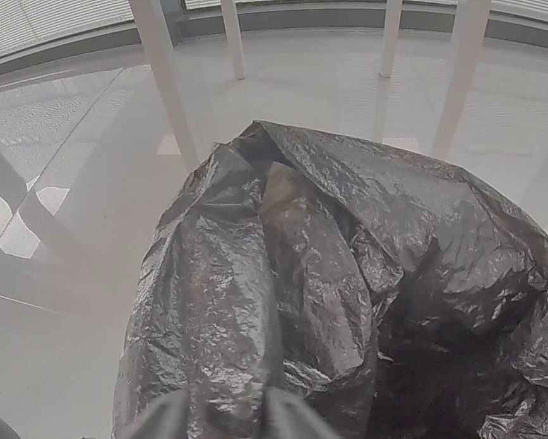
the surface at (338, 44) vs the surface at (19, 340) nearer:
the surface at (19, 340)
camera-nearest of the surface at (78, 57) and the surface at (108, 201):
the surface at (108, 201)
larger camera distance the surface at (97, 54) or the surface at (375, 264):
the surface at (97, 54)
point-to-point distance the surface at (375, 264)–the surface at (78, 57):
128.0 cm
line length the surface at (19, 340) to the surface at (264, 50):
84.3 cm
